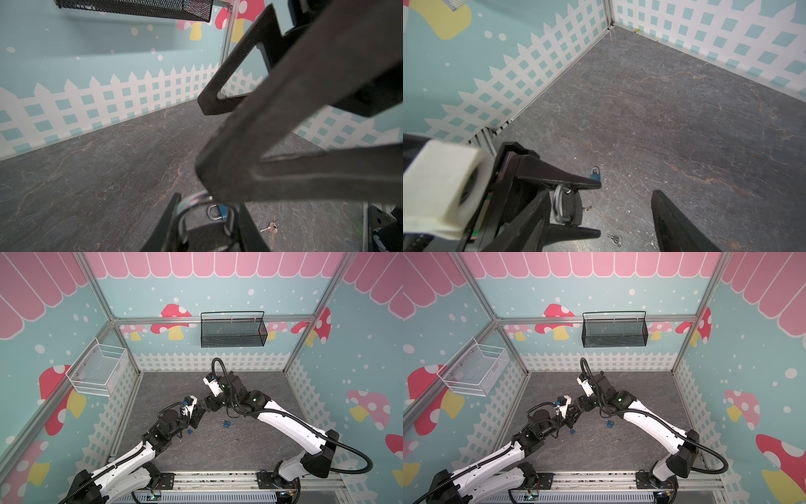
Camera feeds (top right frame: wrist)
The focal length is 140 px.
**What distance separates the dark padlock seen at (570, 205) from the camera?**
12.9 cm.

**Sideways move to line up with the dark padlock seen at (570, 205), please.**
Left: 2.6 cm.

